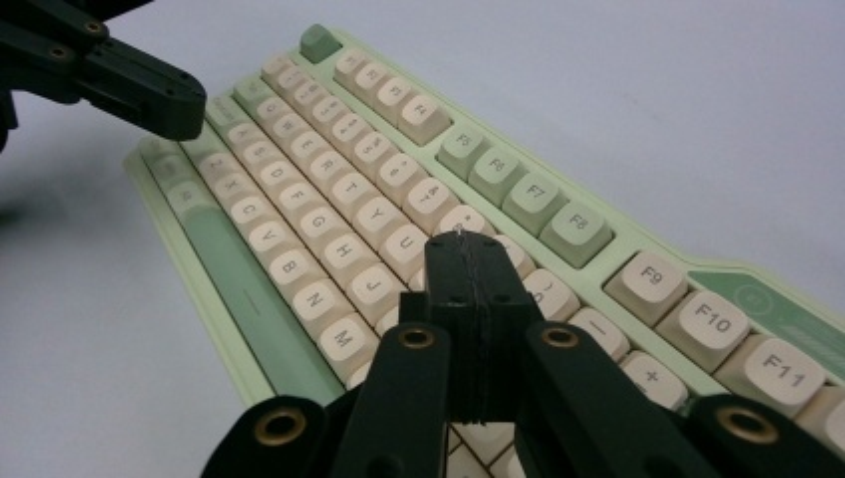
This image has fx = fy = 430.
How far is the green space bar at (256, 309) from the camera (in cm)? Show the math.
Actual size ≈ 1.7 cm
Edges: (237, 323), (277, 296)
Size in pixels = √((277 - 237)² + (323 - 296)²) = 48 px
Depth = focal length · actual size / size in pixels = 430 · 1.7 / 48 = 15.2 cm
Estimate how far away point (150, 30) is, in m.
0.357
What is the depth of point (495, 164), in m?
0.165
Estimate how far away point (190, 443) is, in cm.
15.8
